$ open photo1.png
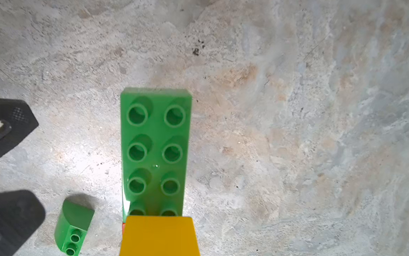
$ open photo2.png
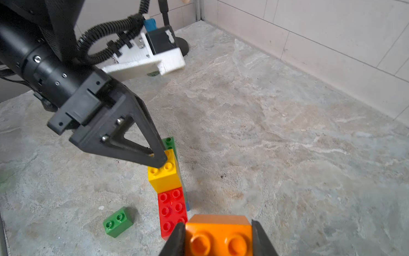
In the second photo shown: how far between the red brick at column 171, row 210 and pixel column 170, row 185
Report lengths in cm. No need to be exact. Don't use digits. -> three centimetres
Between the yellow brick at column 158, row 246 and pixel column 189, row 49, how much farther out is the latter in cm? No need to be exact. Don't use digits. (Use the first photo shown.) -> ten centimetres
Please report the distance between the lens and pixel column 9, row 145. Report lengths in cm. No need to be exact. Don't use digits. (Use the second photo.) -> forty-three centimetres
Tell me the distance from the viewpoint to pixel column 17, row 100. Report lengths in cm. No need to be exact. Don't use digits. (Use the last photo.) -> fifty-two centimetres
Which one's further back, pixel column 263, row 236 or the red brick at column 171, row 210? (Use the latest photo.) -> the red brick at column 171, row 210
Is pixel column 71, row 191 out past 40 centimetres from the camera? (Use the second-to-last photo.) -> no
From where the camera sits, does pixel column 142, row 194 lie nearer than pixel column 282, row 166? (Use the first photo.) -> yes
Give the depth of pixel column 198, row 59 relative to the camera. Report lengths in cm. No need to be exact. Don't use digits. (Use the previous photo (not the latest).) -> twenty centimetres
